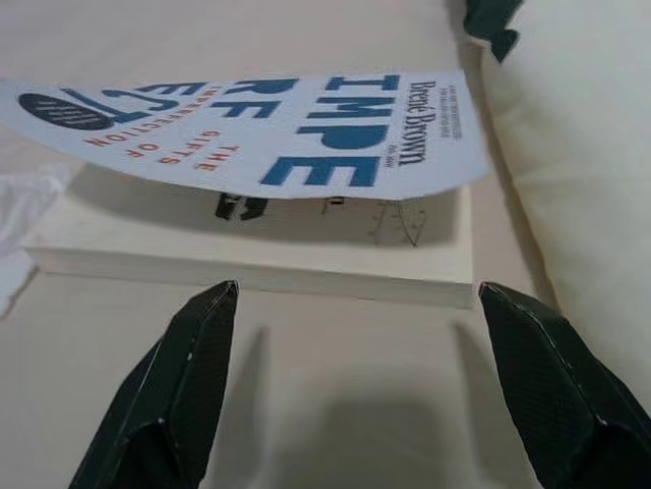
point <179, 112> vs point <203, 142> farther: Point <179, 112>.
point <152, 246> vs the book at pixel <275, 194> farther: Point <152, 246>.
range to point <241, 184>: 147 mm.
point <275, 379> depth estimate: 141 mm.
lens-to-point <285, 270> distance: 154 mm.
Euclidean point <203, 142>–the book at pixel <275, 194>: 55 mm.
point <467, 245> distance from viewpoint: 153 mm.
